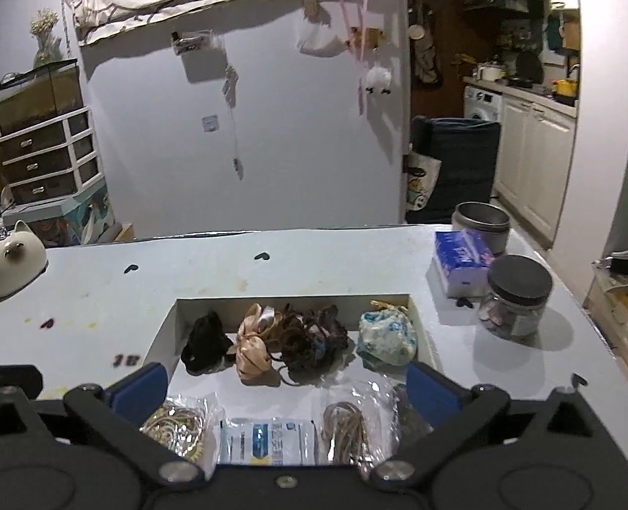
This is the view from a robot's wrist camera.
The distance between the lens and point (297, 494) is 5 cm.
Between point (233, 26) and point (463, 382), the one more in the foreground is point (463, 382).
Relative to the camera, point (52, 183) sits at a depth of 104 cm.
In the comparison between point (323, 115) and point (522, 207), the closer to the camera is point (323, 115).
Point (297, 494) and point (463, 382) sit about 41 cm from each other.
Seen from the camera, point (511, 42) lies at a depth of 250 cm.
